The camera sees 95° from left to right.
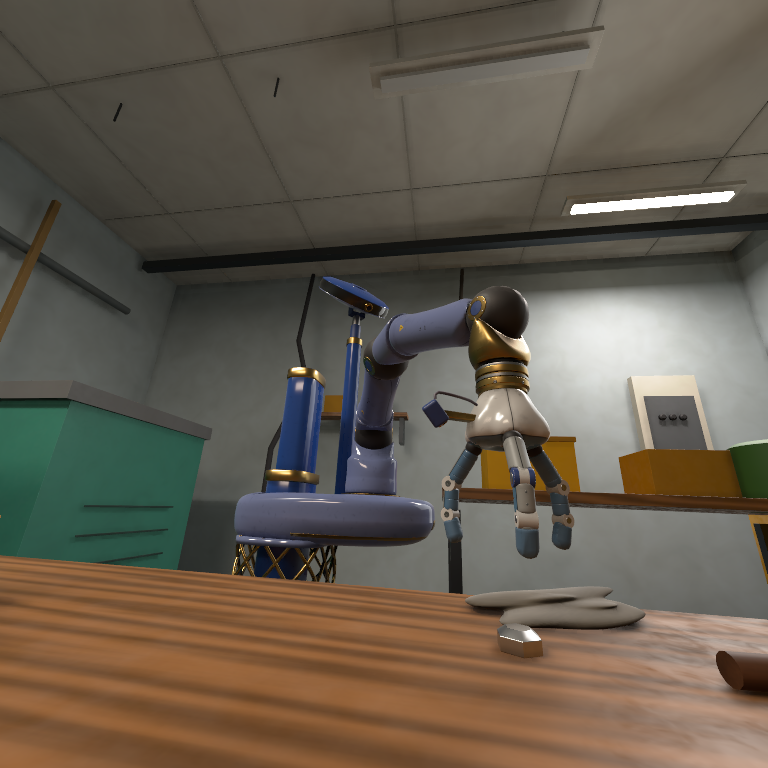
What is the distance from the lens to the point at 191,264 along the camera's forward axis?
4874 mm

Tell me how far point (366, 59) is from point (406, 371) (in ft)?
10.106

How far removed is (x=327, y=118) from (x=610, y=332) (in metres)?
3.982

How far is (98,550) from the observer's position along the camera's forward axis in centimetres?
240.1

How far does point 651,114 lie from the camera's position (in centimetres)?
303.9

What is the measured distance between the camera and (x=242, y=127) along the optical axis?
3298 millimetres

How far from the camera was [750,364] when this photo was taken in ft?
13.211

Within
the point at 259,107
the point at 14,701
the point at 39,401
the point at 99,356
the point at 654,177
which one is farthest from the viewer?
the point at 99,356

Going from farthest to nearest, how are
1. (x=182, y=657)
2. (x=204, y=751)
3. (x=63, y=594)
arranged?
(x=63, y=594) → (x=182, y=657) → (x=204, y=751)

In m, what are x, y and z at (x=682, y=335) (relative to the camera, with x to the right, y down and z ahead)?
(3.618, -0.588, 4.255)

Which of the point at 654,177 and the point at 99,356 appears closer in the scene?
the point at 654,177

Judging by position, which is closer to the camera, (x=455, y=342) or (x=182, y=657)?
(x=182, y=657)

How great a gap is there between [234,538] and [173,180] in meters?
4.187

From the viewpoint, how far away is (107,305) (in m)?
4.595

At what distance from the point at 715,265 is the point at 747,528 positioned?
3.168 metres

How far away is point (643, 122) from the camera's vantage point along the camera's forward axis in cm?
310.3

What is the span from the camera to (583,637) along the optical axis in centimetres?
36.5

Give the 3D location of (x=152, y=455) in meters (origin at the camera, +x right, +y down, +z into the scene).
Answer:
(-1.884, 0.582, 2.858)

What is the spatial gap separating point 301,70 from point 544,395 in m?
4.012

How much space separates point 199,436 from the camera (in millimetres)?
3377

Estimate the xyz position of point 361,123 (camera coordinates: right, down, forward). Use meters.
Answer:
(-0.206, -2.387, 3.216)

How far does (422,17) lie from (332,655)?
361.2 cm

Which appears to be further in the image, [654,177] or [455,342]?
[654,177]
